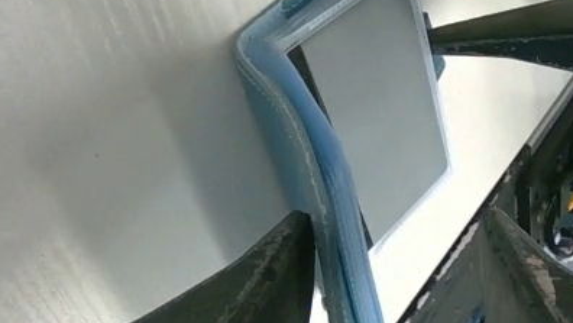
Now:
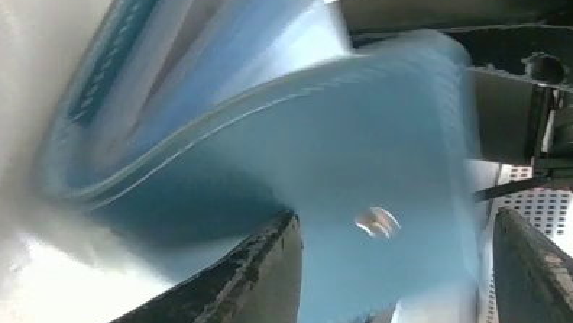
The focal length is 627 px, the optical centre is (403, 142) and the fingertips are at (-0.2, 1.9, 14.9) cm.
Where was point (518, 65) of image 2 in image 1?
out of view
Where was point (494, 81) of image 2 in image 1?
out of view
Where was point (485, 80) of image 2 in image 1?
out of view
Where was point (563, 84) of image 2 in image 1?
out of view
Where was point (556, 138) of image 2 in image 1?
out of view
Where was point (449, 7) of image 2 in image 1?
[554, 23]
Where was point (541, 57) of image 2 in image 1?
out of view
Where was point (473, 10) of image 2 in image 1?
[571, 25]
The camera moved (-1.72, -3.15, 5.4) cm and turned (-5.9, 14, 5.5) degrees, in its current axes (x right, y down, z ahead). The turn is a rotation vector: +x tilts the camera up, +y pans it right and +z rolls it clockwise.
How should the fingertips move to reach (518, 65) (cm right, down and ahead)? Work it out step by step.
Same point in image 1: out of view, so can't triangulate
Depth ≈ 15.1 cm
Right of the camera = (x - centre x) · depth / focal length = (518 - 403) · 15.1 / 627 = 2.8 cm
Down from the camera = (y - centre y) · depth / focal length = (65 - 142) · 15.1 / 627 = -1.9 cm
Offset = (right, down, depth) - fingertips = (2.8, -1.9, 15.1) - (-0.2, 1.9, 14.9) = (3.0, -3.8, 0.2) cm
Is that point where the fingertips would close? no
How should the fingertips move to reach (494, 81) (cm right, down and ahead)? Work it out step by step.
Same point in image 1: out of view, so can't triangulate
Depth ≈ 39.8 cm
Right of the camera = (x - centre x) · depth / focal length = (494 - 403) · 39.8 / 627 = 5.8 cm
Down from the camera = (y - centre y) · depth / focal length = (81 - 142) · 39.8 / 627 = -3.9 cm
Offset = (right, down, depth) - fingertips = (5.8, -3.9, 39.8) - (-0.2, 1.9, 14.9) = (6.0, -5.8, 24.9) cm
Is that point where the fingertips would close? no
